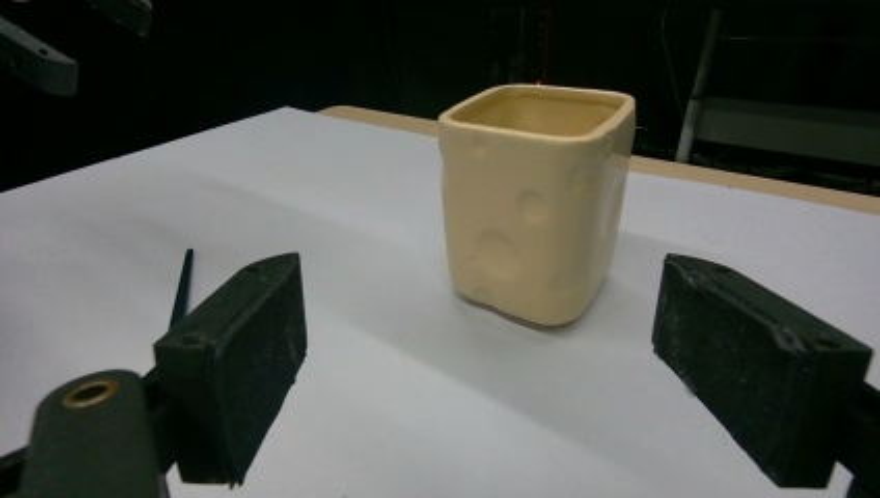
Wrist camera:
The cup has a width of 9.5 centimeters.
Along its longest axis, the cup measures 13.5 centimeters.
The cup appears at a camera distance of 19.0 centimeters.
